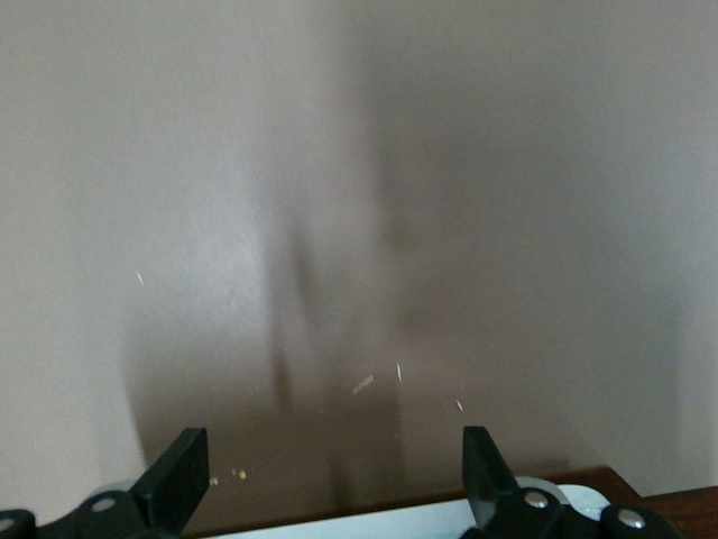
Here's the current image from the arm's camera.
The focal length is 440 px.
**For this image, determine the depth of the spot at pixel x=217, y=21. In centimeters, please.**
About 23.2 centimetres from the camera.

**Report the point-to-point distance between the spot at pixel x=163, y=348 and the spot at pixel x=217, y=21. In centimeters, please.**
approx 18.8 centimetres

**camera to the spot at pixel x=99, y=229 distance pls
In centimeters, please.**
The camera is 24.8 centimetres from the spot at pixel x=99, y=229.

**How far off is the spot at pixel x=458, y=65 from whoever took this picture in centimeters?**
It's roughly 24.5 centimetres from the lens.

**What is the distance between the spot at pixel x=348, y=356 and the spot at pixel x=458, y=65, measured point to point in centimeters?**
approx 18.2 centimetres

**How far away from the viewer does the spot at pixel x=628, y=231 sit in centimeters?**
Estimated at 26.9 centimetres.

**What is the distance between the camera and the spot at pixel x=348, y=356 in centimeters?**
Its depth is about 27.1 centimetres.

